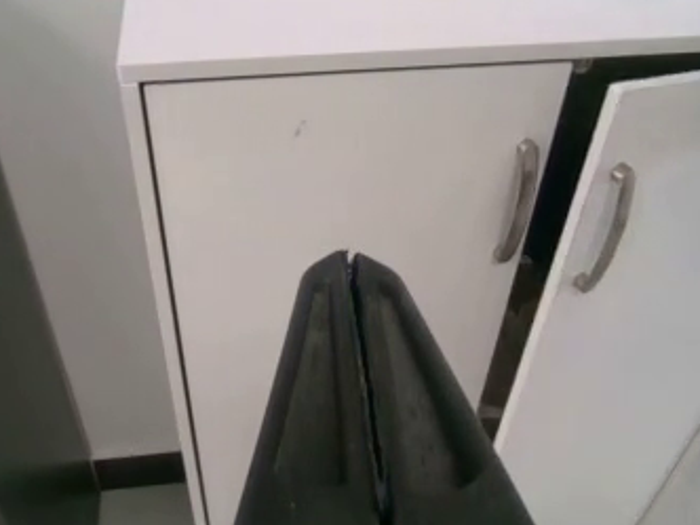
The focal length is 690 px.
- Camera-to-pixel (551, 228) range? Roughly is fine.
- 0.53 m
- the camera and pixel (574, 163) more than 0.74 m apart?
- no
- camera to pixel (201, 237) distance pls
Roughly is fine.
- 0.45 m
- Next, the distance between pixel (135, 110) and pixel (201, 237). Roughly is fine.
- 0.10 m
